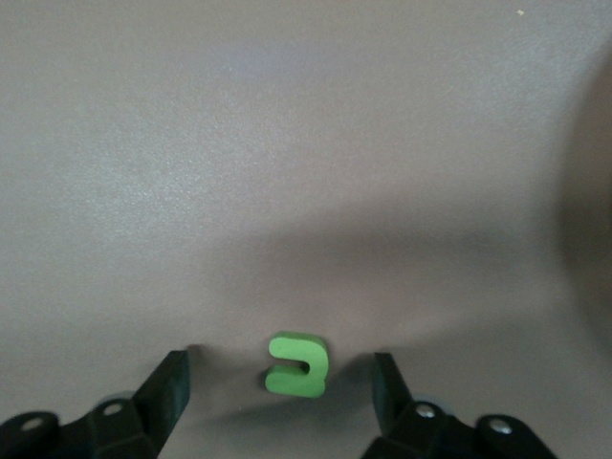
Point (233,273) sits 154 mm from the camera.
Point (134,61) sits 149 mm from the camera.
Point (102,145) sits 152 mm from the camera.
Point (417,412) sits 107 mm from the camera.
